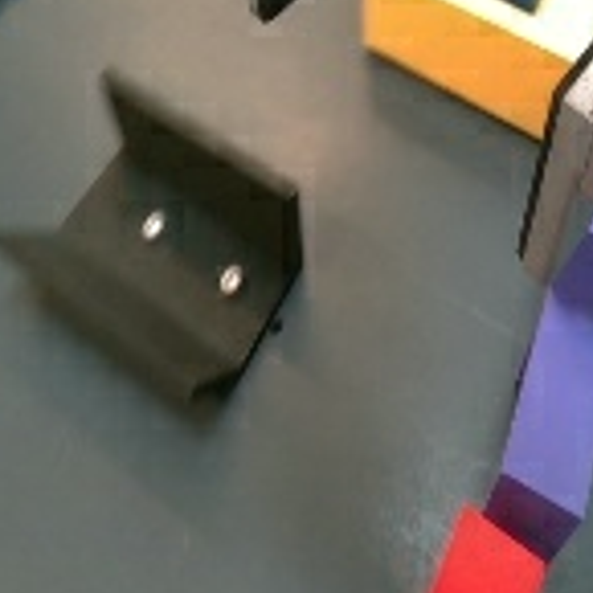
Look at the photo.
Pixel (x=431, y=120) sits 15 inches from the camera.
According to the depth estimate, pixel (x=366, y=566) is 11 inches from the camera.
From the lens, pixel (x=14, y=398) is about 13 inches away.
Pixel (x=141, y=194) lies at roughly 14 inches from the camera.
